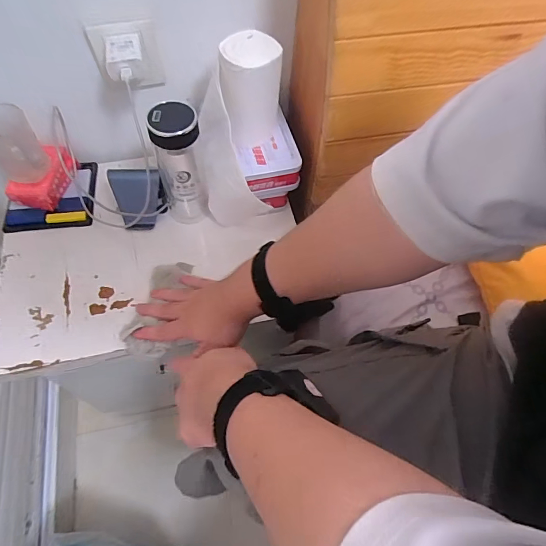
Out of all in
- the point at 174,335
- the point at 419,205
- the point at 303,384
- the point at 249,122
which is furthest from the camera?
the point at 249,122

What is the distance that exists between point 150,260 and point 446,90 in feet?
1.542

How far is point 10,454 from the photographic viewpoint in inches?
31.97

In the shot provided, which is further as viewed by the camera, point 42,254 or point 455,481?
point 42,254

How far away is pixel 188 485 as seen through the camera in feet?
1.928

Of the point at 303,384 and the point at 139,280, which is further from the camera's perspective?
the point at 139,280

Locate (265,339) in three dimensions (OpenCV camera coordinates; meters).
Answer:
(-0.010, 0.097, 0.590)

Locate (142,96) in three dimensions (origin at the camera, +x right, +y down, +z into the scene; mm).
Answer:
(-202, -273, 628)

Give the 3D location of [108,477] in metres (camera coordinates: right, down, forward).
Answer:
(-0.377, 0.471, 0.936)

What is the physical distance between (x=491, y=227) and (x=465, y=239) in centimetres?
1.9

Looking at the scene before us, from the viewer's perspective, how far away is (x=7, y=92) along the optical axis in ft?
1.941

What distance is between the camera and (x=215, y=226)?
645mm

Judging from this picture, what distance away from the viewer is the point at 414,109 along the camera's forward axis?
1.773 ft

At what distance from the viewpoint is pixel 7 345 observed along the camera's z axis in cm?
53.9

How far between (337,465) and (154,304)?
0.388 m

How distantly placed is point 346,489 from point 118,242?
1.736ft

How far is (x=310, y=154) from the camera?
0.602m

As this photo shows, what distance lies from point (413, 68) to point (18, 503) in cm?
98.9

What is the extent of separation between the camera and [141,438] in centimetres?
102.8

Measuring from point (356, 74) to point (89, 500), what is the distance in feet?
3.181

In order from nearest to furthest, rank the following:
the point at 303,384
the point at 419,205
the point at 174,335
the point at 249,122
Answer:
the point at 419,205 < the point at 303,384 < the point at 174,335 < the point at 249,122

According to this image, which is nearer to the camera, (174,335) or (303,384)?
(303,384)

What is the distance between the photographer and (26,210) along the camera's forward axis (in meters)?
0.645
